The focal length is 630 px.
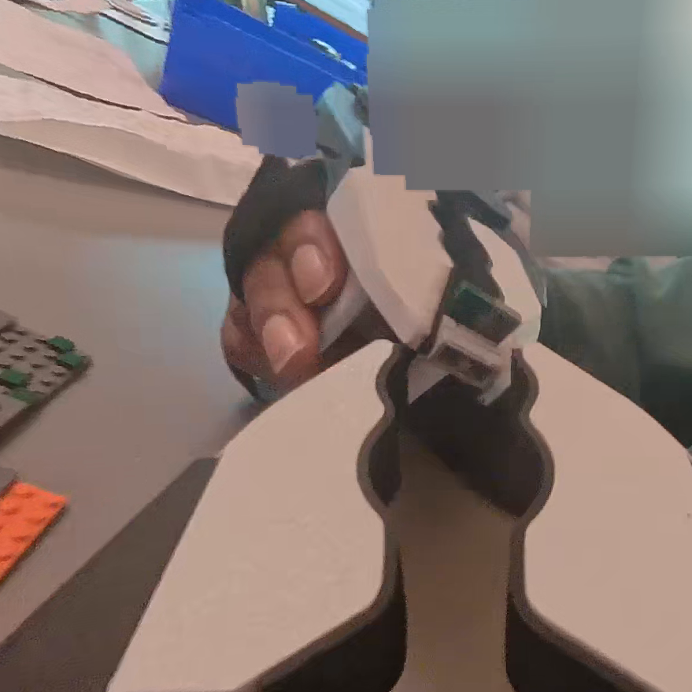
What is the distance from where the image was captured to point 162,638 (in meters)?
0.070

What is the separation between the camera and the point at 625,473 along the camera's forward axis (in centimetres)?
8.4

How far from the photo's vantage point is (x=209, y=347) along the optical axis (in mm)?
349

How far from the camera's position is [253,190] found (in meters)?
0.198

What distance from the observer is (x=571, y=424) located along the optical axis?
95 mm

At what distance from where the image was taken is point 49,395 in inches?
10.85

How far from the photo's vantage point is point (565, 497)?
81 millimetres
